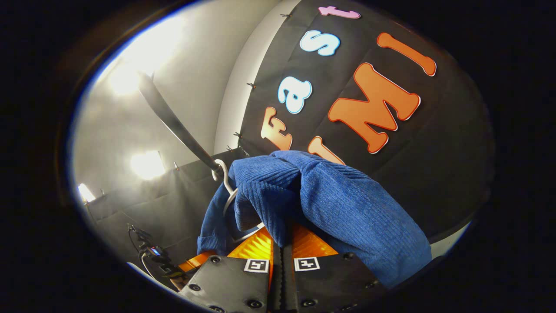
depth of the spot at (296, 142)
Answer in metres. About 0.819 metres.
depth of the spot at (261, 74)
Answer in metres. About 0.876 metres.
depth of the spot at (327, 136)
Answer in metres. About 0.663 metres.
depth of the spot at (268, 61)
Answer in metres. About 0.769 metres.
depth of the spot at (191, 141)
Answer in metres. About 0.184 metres.
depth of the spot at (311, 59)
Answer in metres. About 0.543 metres.
